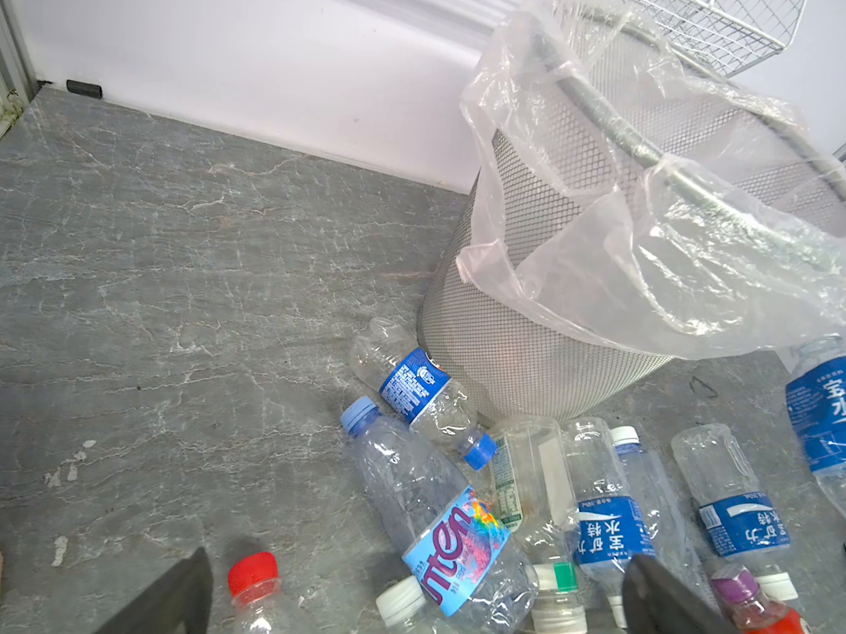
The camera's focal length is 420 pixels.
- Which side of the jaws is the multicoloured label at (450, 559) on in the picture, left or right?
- Right
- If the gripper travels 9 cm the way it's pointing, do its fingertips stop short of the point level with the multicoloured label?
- Yep
